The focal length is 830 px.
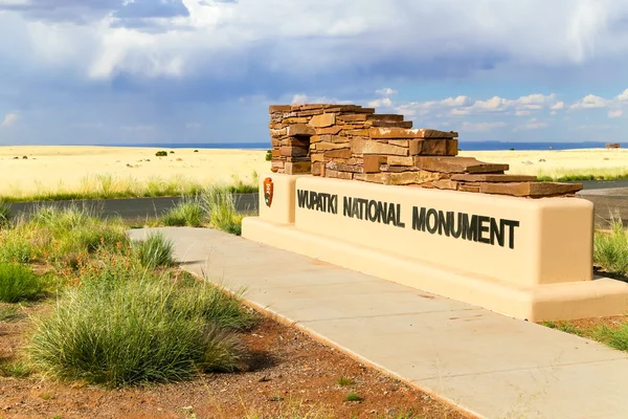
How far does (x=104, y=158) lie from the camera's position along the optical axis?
79125mm

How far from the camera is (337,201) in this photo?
12.4 m

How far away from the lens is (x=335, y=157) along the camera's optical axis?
13156 millimetres

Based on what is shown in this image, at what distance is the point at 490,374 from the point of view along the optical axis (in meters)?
6.22

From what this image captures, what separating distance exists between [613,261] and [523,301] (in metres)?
3.81

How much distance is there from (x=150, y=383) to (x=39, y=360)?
0.96 meters

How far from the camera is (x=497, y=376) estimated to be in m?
6.16

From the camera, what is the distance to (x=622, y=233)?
1388 cm

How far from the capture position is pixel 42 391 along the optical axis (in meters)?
6.02

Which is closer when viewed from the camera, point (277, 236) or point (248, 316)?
point (248, 316)

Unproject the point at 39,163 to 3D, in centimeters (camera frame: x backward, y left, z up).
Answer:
(-5978, 1979, 328)

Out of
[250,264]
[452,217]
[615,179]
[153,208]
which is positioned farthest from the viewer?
[615,179]

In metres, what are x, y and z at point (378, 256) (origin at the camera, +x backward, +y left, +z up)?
(-10.79, -0.84, -0.61)

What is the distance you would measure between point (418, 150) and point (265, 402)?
5618 millimetres

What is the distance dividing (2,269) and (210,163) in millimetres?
52431

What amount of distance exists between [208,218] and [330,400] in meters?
13.7

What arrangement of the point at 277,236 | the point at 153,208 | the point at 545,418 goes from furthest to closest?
the point at 153,208 → the point at 277,236 → the point at 545,418

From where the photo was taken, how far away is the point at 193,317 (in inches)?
283

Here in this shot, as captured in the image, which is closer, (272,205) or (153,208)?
(272,205)

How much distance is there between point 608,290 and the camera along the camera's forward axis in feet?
28.0

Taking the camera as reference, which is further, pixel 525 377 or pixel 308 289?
pixel 308 289

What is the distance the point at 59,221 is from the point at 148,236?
304 centimetres

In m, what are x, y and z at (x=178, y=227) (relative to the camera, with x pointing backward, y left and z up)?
(-17.30, 2.82, -0.38)
